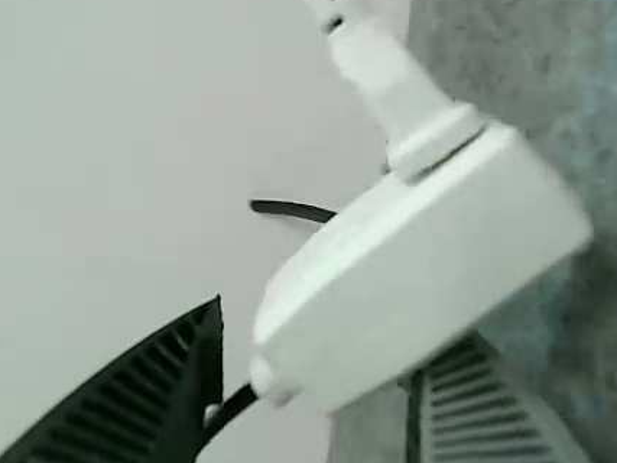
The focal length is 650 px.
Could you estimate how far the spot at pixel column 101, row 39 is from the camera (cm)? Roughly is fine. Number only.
22

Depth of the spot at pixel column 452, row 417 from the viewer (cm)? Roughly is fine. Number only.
9

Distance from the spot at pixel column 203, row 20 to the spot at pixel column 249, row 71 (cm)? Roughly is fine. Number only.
2

